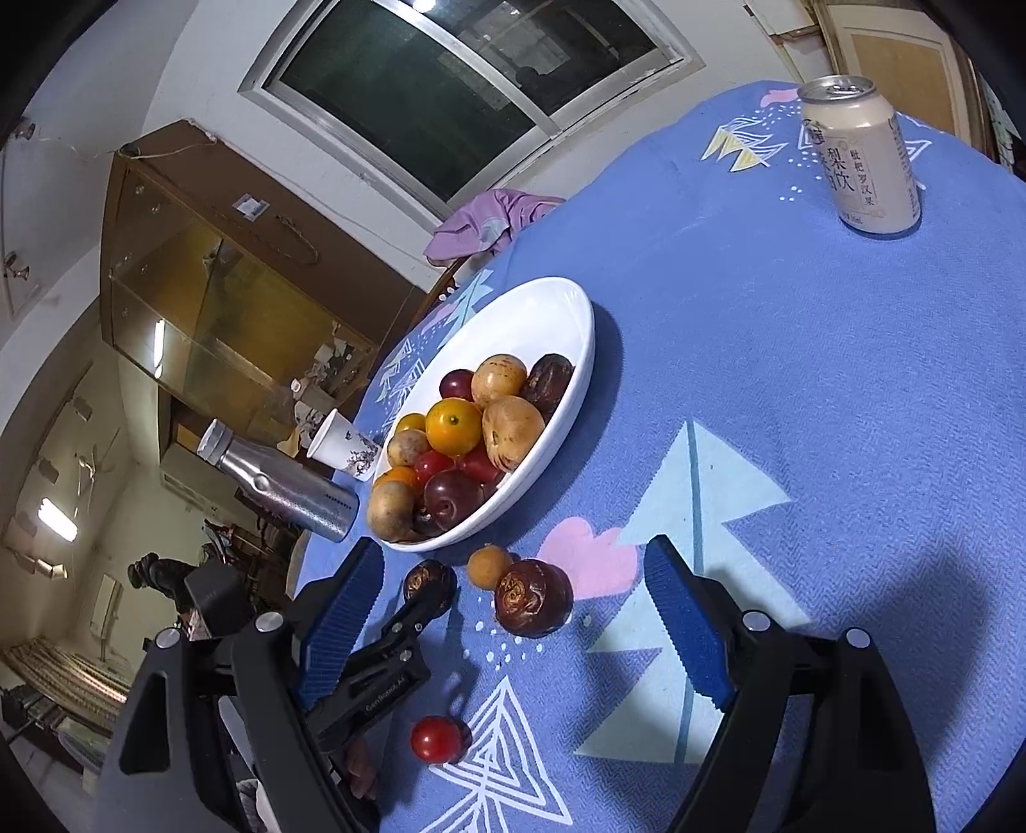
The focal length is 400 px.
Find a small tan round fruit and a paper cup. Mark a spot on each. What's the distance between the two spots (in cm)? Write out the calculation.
Small tan round fruit: at (500, 374), depth ≈ 25.5 cm
Paper cup: at (340, 446), depth ≈ 45.2 cm
Gap across the image ≈ 21.2 cm
Depth gap = 45.2 − 25.5 = 19.7 cm
Distance = √(gap across the image² + depth gap²) = √(21.2² + 19.7²) = 28.9 cm
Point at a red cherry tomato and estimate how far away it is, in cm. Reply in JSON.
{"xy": [436, 739], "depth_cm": 16.5}
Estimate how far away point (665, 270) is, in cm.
26.7
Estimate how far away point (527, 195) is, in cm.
96.0
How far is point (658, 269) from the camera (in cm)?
27.3
